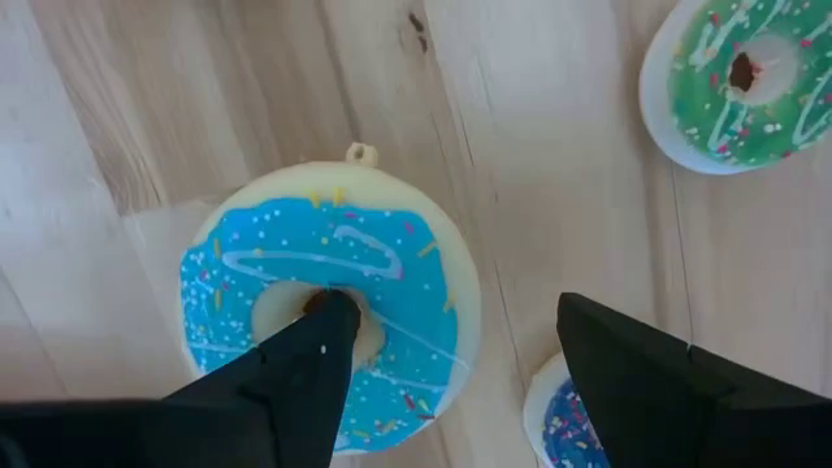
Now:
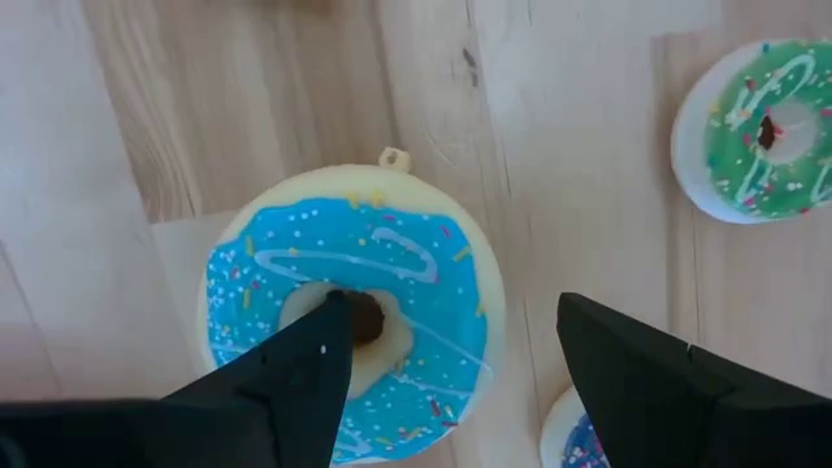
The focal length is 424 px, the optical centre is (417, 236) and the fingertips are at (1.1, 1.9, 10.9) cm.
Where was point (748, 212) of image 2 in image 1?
[723, 161]
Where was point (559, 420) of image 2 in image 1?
[540, 392]
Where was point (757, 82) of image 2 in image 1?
[722, 16]
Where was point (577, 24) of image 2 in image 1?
out of view
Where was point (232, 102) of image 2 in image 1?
[184, 92]
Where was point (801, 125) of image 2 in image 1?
[780, 60]
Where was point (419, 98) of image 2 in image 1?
[370, 74]
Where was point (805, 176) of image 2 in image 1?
[785, 116]
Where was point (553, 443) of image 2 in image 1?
[535, 416]
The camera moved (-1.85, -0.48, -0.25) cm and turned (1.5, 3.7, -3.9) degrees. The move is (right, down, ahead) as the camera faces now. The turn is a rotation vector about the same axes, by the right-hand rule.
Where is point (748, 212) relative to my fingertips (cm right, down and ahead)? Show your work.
Match in image 1: (723, 161)
Lens distortion: small
Corrected for the turn = (723, 161) rotated by (-1.5, -3.7, 3.9) degrees = (686, 194)
Parallax in x = 686 - 748 = -62 px
Pixels from centre = 686 - 417 = 269 px
Depth = (focal length * move right - pixels from centre * move ahead) / parallax = (424 * (-1.85) - 269 * (-0.25)) / (-62) = (-784.4 - (-67.25)) / (-62) = -717.15 / (-62) = 11.6 cm
Right of the camera ≈ 9.2 cm
Down from the camera ≈ -0.7 cm
Offset = (right, down, depth) - fingertips = (9.2, -0.7, 11.6) - (1.1, 1.9, 10.9) = (8.1, -2.6, 0.7) cm
Between the fingers? no
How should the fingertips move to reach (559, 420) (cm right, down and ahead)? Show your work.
Match in image 1: (540, 392)
Lens distortion: small
Corrected for the turn = (540, 392) rotated by (-1.5, -3.7, 3.9) degrees = (501, 409)
Parallax in x = 501 - 559 = -58 px
Pixels from centre = 501 - 417 = 84 px
Depth = (focal length * move right - pixels from centre * move ahead) / parallax = (424 * (-1.85) - 84 * (-0.25)) / (-58) = (-784.4 - (-21)) / (-58) = -763.4 / (-58) = 13.2 cm
Right of the camera = (x - centre x) * depth / focal length = (559 - 417) * 13.2 / 424 = 4.4 cm
Down from the camera = (y - centre y) * depth / focal length = (420 - 236) * 13.2 / 424 = 5.7 cm
Offset = (right, down, depth) - fingertips = (4.4, 5.7, 13.2) - (1.1, 1.9, 10.9) = (3.3, 3.8, 2.3) cm
Between the fingers? no
